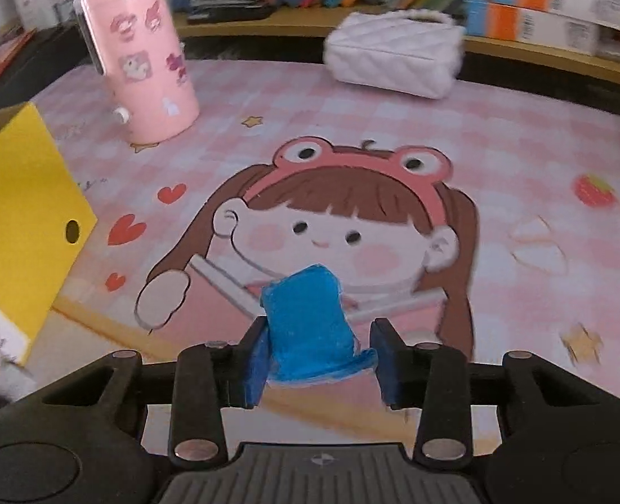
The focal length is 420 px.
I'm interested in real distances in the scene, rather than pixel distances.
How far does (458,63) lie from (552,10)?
126 millimetres

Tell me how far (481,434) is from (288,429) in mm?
94

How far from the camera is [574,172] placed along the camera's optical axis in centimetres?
28.5

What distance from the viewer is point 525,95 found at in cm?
36.5

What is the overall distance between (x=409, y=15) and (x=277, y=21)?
0.176m

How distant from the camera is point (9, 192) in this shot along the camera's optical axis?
0.221 meters

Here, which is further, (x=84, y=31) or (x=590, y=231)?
(x=84, y=31)

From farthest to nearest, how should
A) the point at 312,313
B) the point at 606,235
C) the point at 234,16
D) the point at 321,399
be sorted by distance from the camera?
the point at 234,16 → the point at 606,235 → the point at 321,399 → the point at 312,313

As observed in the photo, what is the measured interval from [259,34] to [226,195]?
0.285 meters

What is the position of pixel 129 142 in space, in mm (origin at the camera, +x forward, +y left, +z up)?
(391, 185, 109)

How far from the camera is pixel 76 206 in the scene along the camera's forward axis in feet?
0.949

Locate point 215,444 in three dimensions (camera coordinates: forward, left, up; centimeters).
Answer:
(6.1, 1.5, -3.1)

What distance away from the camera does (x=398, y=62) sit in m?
0.343

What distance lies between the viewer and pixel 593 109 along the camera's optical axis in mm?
339

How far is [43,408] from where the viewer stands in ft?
0.203

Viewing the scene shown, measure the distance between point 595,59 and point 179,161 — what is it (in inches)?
17.11

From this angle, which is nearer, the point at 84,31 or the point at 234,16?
the point at 84,31

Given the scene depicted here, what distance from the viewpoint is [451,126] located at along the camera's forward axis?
0.341 m

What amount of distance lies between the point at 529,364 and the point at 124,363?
9.1cm

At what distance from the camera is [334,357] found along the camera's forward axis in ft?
0.399

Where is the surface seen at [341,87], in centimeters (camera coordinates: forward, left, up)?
(40.5, -3.2, 16.7)

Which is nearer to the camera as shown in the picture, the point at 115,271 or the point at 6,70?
the point at 115,271

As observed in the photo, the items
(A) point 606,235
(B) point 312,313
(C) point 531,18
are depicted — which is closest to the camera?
(B) point 312,313
